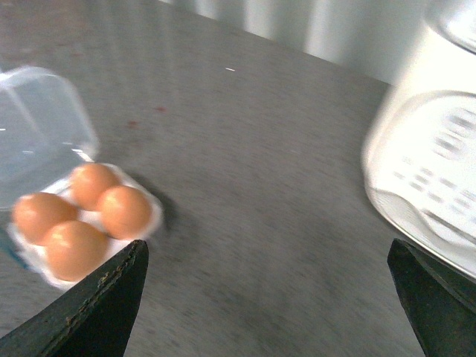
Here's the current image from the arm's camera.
my fingertips and the smooth orange-brown egg seen at [76, 247]: how far apart? Measure in m. Tell me briefly.
I estimate 0.170m.

